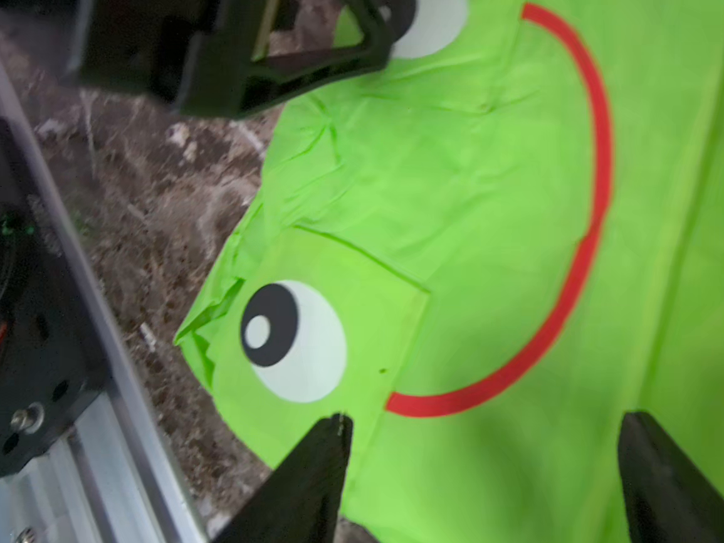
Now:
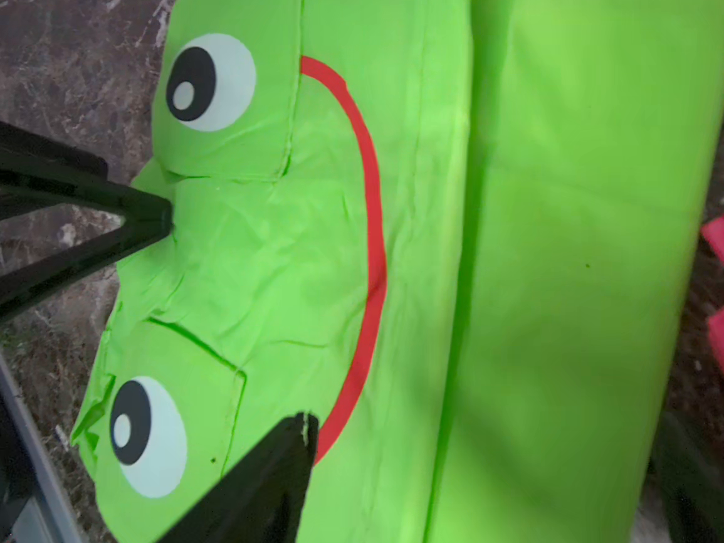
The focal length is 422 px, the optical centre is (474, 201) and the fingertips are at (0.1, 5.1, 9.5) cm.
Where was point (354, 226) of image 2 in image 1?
[574, 166]
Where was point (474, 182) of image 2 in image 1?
[710, 144]
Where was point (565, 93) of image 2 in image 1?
out of view
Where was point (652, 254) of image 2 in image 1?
out of view
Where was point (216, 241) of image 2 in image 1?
[400, 160]
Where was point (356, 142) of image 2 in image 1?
[586, 89]
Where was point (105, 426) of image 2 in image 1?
[231, 327]
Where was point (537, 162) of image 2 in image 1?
out of view
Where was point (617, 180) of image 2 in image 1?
out of view
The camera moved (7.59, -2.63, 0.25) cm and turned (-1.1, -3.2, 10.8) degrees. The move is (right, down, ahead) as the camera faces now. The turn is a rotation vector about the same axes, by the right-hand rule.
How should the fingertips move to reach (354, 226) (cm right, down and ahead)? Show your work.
Same point in image 1: (574, 166)
Lens distortion: small
Corrected for the turn = (574, 166) rotated by (1.1, 3.2, -10.8) degrees = (590, 137)
Disparity in x = 590 - 354 = 236 px
Pixels from centre = 590 - 474 = 116 px
Depth = (focal length * move right - pixels from centre * move ahead) / disparity = (422 * 7.59 - 116 * 0.25) / 236 = (3202.98 - 29) / 236 = 3173.98 / 236 = 13.4 cm
Right of the camera = (x - centre x) * depth / focal length = (354 - 474) * 13.4 / 422 = -3.8 cm
Down from the camera = (y - centre y) * depth / focal length = (226 - 201) * 13.4 / 422 = 0.8 cm
From the fingertips = (right, down, depth) - fingertips = (-3.8, 0.8, 13.4) - (0.1, 5.1, 9.5) = (-3.9, -4.3, 3.9) cm
If I closed now, would that point be between the fingertips? no
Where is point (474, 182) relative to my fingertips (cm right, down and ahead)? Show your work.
Same point in image 1: (710, 144)
Lens distortion: small
Corrected for the turn = (710, 144) rotated by (1.1, 3.2, -10.8) degrees = (726, 87)
Disparity in x = 726 - 474 = 252 px
Pixels from centre = 726 - 474 = 252 px
Depth = (focal length * move right - pixels from centre * move ahead) / disparity = (422 * 7.59 - 252 * 0.25) / 252 = (3202.98 - 63) / 252 = 3139.98 / 252 = 12.5 cm
Right of the camera = (x - centre x) * depth / focal length = (474 - 474) * 12.5 / 422 = 0.0 cm
Down from the camera = (y - centre y) * depth / focal length = (182 - 201) * 12.5 / 422 = -0.6 cm
From the fingertips = (right, down, depth) - fingertips = (0.0, -0.6, 12.5) - (0.1, 5.1, 9.5) = (-0.1, -5.7, 3.0) cm
If I closed now, would that point be between the fingertips? no
